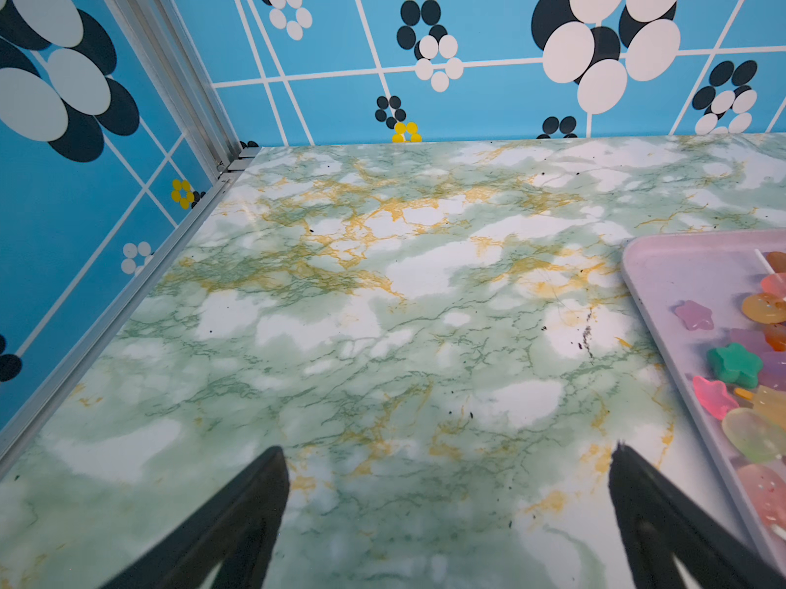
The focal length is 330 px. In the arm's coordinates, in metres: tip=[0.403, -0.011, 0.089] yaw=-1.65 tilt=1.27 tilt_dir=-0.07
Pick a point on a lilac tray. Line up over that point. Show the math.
Lilac tray: pixel (676, 266)
Spot straight below the gripper: (447, 526)
Error right in the image ≈ 0.173 m
Error up in the image ≈ 0.148 m
Image right, in the arm's axes = (cos(yaw), sin(yaw)) = (cos(-1.65), sin(-1.65)) = (-0.079, -0.997)
Image up, in the arm's axes = (-sin(yaw), cos(yaw)) = (0.997, -0.079)
Move = error right × image right + error up × image up = 0.173 × (-0.079, -0.997) + 0.148 × (0.997, -0.079) = (0.134, -0.184) m
New position = tip + move = (0.403, -0.011) + (0.134, -0.184) = (0.537, -0.195) m
Distance to move = √(0.134² + (-0.184)²) = 0.228 m
Lined up already (within 0.02 m)? 0.228 ≥ 0.02, so no
